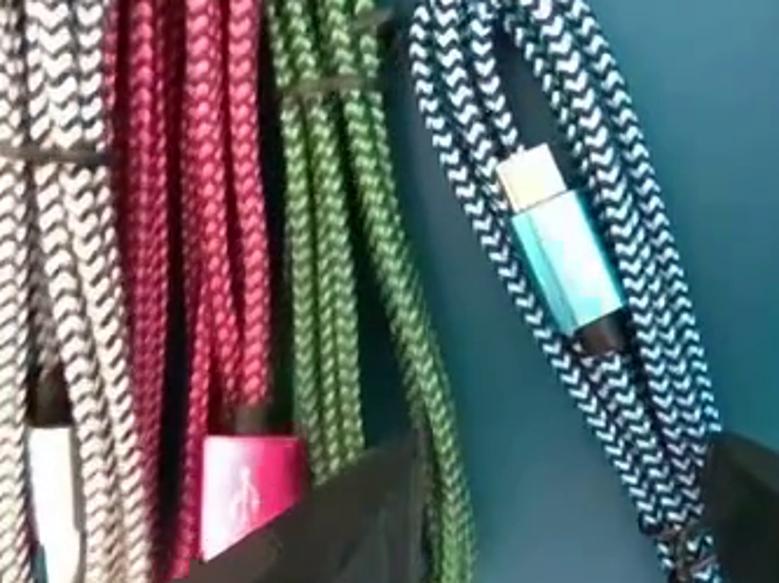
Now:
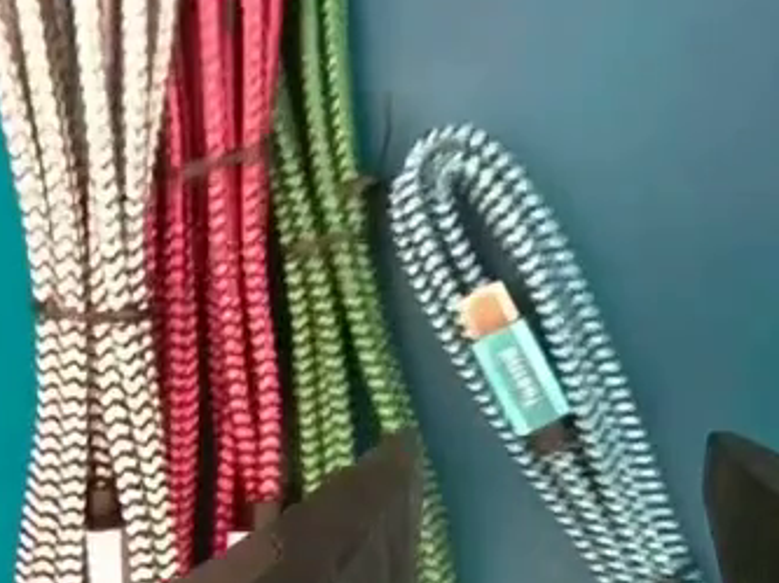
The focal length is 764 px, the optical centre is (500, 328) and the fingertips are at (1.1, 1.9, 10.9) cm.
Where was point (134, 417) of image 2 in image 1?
[88, 289]
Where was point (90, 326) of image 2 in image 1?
[29, 168]
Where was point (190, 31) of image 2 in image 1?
out of view
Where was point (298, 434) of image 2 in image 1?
[290, 323]
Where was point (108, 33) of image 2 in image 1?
out of view
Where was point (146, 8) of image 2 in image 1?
out of view
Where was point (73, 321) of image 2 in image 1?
[7, 159]
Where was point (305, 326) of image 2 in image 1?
[303, 191]
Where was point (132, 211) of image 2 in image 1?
[85, 18]
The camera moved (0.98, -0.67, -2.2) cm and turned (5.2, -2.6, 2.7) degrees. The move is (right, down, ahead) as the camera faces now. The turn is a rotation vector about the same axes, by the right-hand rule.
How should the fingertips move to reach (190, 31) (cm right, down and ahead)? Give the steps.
In image 1: out of view, so can't triangulate
Depth ≈ 12.2 cm
Right of the camera = (x - centre x) · depth / focal length = (190 - 500) · 12.2 / 764 = -5.0 cm
Down from the camera = (y - centre y) · depth / focal length = (31 - 328) · 12.2 / 764 = -4.7 cm
From the fingertips = (right, down, depth) - fingertips = (-5.0, -4.7, 12.2) - (1.1, 1.9, 10.9) = (-6.1, -6.6, 1.3) cm
If I closed now, would that point be between the fingertips? no
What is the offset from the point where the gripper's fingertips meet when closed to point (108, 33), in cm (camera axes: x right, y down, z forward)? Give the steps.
In image 1: out of view, so can't triangulate
Depth ≈ 11.8 cm
Right of the camera = (x - centre x) · depth / focal length = (108 - 500) · 11.8 / 764 = -6.1 cm
Down from the camera = (y - centre y) · depth / focal length = (33 - 328) · 11.8 / 764 = -4.6 cm
From the fingertips = (right, down, depth) - fingertips = (-6.1, -4.6, 11.8) - (1.1, 1.9, 10.9) = (-7.2, -6.5, 0.9) cm
If I closed now, would that point be between the fingertips? no
